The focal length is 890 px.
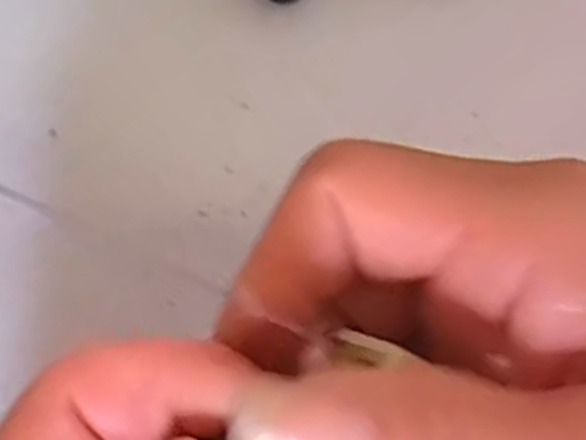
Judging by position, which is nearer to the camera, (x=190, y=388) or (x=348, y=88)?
(x=190, y=388)

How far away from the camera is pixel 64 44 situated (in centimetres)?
29.0

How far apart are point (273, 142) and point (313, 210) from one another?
0.119 m

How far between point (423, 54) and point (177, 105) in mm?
81

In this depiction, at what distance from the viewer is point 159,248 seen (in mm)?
263

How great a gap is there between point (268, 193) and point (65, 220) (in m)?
0.062

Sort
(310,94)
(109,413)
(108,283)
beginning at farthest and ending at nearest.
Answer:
(310,94), (108,283), (109,413)

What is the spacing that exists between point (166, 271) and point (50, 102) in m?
0.070

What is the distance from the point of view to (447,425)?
14.1 cm

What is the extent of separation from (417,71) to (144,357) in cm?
16.5

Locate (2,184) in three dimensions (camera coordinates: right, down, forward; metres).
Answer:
(-0.091, -0.011, 0.273)

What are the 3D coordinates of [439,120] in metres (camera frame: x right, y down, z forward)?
(0.045, -0.031, 0.282)

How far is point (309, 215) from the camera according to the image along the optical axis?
6.31 inches

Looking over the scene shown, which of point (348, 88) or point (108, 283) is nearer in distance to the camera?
point (108, 283)

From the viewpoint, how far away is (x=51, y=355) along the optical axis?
243 mm

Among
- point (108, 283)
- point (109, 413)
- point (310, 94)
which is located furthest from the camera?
point (310, 94)

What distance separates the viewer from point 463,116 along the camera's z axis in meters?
0.283

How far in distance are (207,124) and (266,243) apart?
12.1cm

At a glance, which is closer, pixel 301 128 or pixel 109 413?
pixel 109 413

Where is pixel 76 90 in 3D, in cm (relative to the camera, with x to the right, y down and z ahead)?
(-7.0, -4.2, 28.4)

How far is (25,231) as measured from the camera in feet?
0.876

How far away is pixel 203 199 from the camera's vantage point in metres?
0.269

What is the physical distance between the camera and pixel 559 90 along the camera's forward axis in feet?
0.920
